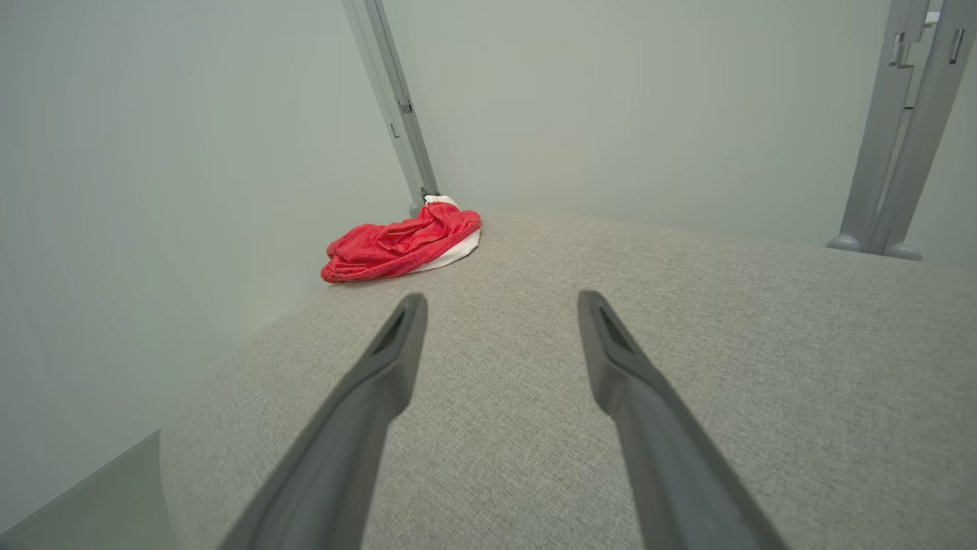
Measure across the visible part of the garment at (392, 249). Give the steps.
Actual size: about 22.2 cm
Edge pixels: (323, 280), (476, 213)
Size in the image = sqrt((476 - 323)^2 + (280 - 213)^2) = 167 px
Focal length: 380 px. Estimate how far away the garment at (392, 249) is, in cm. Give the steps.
Depth = focal length * actual size / size in the image = 380 * 22.2 / 167 = 50.5 cm
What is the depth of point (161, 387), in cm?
74.9
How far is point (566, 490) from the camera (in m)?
0.196
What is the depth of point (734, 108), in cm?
55.2
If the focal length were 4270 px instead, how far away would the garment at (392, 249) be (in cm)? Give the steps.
Depth = focal length * actual size / size in the image = 4270 * 22.2 / 167 = 567.6 cm
